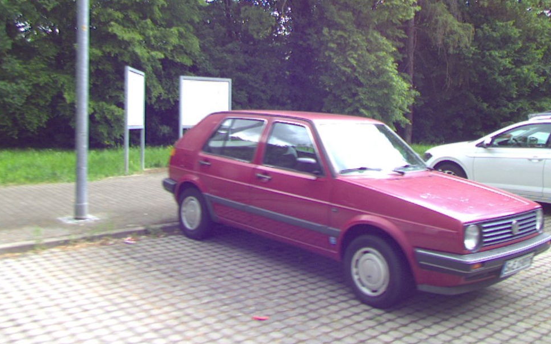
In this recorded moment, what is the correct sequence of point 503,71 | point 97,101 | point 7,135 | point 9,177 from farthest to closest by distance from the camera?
point 503,71 → point 7,135 → point 97,101 → point 9,177

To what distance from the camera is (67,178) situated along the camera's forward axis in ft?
30.9

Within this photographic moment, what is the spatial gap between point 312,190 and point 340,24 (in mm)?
17530

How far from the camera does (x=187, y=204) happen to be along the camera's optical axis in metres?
6.32

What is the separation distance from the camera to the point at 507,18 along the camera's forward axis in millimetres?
26125

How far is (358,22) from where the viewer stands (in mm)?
24197

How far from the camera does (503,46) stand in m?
24.8

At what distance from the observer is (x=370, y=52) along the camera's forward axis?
2126 cm

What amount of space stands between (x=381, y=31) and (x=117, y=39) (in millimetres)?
10136

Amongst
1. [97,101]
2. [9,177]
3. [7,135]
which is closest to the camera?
[9,177]

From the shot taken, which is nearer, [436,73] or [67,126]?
[67,126]

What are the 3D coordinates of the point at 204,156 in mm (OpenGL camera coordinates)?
(-775, 161, -6085)

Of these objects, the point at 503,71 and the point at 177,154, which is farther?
the point at 503,71

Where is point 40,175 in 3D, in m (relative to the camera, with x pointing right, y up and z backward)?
(-3.92, -0.06, -9.35)

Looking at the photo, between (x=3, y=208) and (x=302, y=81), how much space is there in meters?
19.2

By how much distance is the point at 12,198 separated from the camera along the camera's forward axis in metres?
7.49

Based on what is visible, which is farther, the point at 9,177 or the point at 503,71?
the point at 503,71

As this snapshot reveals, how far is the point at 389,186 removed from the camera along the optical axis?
4443mm

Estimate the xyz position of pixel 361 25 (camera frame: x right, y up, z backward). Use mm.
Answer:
(3760, 6161, -24175)

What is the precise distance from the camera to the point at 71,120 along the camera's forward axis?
20.6 m

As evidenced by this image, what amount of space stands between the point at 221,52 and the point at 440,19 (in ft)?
31.0

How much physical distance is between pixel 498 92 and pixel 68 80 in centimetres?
2004

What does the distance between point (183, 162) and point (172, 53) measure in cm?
1359
